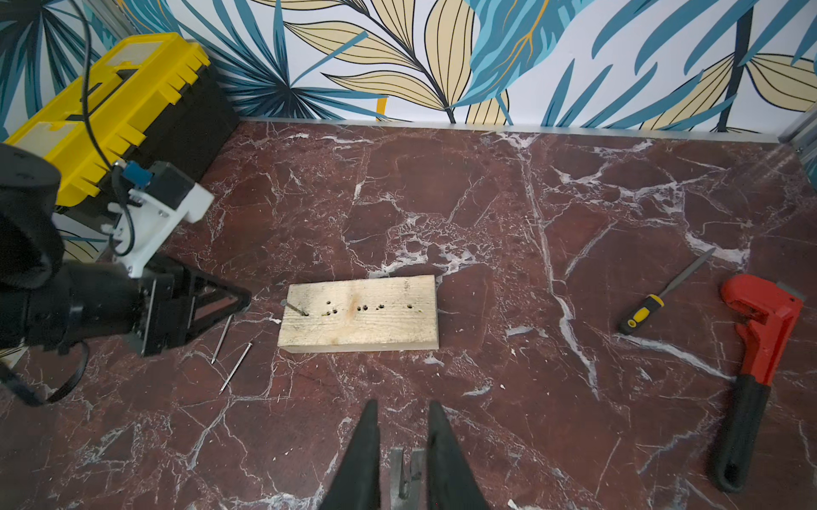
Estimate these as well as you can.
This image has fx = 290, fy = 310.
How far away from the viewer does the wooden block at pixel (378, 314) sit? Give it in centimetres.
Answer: 35.9
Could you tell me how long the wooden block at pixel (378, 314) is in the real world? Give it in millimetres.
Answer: 200
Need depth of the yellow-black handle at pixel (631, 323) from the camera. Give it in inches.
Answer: 13.1
